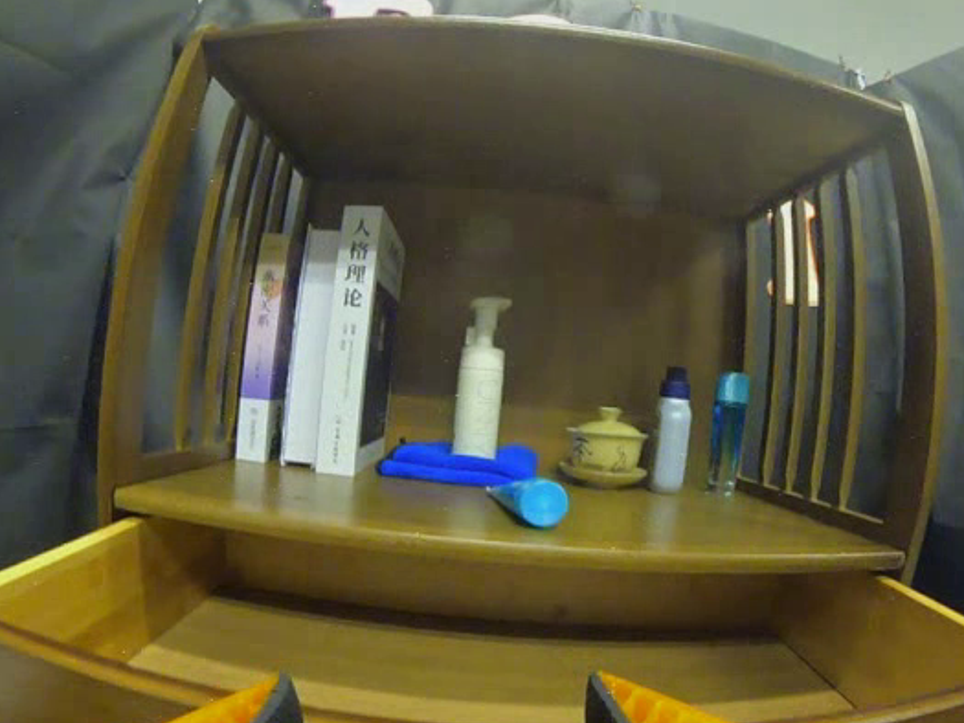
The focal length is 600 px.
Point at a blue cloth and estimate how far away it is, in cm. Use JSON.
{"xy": [421, 457], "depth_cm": 53.2}
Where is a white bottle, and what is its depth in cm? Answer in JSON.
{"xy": [478, 356], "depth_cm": 56.5}
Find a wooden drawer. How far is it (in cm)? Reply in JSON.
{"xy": [111, 632], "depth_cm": 29.8}
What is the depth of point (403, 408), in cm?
67.4
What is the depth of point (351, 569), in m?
0.46
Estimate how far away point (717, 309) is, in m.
0.64
